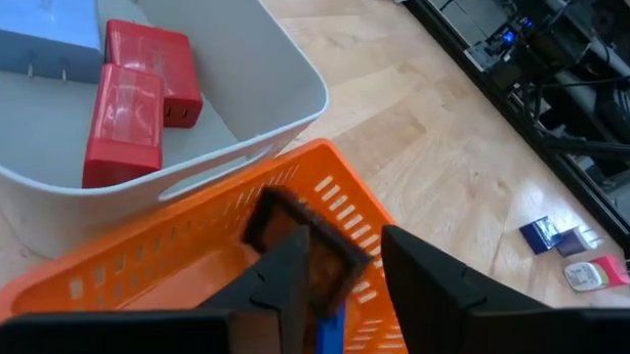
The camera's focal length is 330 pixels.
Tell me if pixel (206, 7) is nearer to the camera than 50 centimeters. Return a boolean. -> true
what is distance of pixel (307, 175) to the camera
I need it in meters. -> Its depth is about 0.197 meters.
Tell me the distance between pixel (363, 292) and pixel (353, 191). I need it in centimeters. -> Roughly 6.6 centimeters in a straight line.
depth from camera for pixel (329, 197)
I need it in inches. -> It's 8.0 inches away.
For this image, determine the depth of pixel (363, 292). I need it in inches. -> It's 8.1 inches away.
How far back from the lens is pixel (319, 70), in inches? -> 13.3 inches or so.
